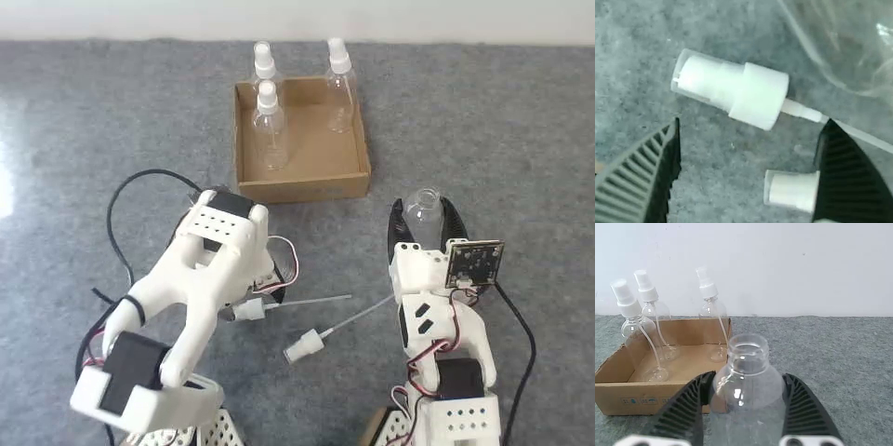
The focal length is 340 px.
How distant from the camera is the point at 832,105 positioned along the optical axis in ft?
0.500

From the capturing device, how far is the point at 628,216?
8.5 cm

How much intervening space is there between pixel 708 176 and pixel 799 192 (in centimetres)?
5.0

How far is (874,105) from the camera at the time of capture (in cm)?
15.0

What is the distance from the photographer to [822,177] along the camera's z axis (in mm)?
102

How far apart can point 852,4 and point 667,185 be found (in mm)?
91

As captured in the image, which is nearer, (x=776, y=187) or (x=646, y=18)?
(x=646, y=18)

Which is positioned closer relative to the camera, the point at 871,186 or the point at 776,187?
the point at 871,186

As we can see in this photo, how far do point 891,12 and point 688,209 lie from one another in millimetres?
156

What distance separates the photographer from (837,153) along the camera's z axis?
0.371 ft

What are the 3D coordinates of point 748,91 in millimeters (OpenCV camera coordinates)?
(2, -8, 134)

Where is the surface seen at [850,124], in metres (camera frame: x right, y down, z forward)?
(0.048, 0.006, 0.159)

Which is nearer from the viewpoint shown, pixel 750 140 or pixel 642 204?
pixel 642 204

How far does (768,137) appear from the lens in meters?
0.168

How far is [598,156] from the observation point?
18.9cm

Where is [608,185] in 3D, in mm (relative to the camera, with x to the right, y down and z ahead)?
(-38, 21, 94)

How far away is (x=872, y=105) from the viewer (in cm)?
15.0

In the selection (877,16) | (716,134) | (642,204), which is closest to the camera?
(642,204)

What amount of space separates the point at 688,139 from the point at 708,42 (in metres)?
0.058

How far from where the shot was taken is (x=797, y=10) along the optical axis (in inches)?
4.99

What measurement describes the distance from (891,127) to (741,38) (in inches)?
3.10

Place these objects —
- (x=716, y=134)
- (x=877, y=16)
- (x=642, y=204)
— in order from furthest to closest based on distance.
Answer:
(x=716, y=134) > (x=877, y=16) > (x=642, y=204)

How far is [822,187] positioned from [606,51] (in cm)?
10.6
